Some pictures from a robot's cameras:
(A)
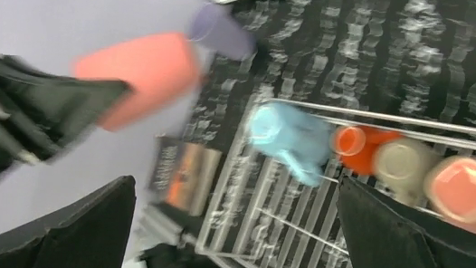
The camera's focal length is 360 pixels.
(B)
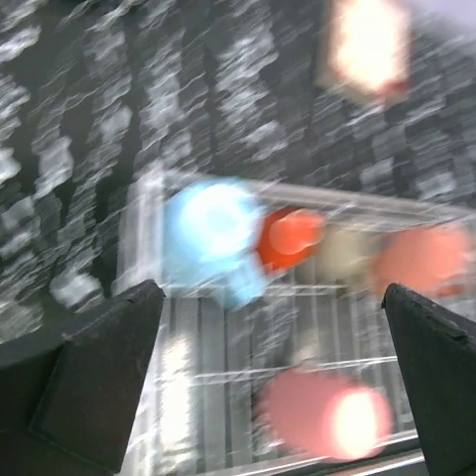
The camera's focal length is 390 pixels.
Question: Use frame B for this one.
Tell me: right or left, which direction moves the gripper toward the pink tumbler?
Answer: right

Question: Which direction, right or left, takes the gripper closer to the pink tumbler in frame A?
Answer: left

